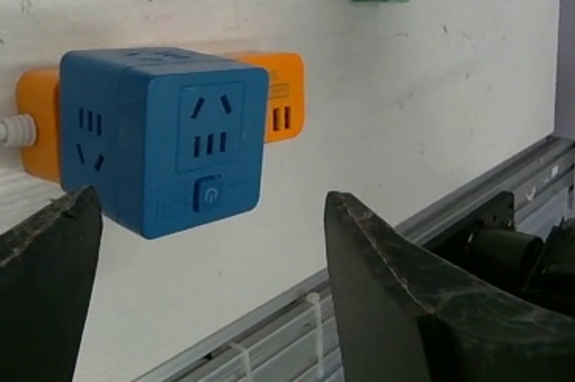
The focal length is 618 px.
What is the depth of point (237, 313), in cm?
38.9
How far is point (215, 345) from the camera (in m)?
0.380
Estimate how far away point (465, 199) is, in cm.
59.4
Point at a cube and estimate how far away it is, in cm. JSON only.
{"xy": [163, 138], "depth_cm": 21.1}
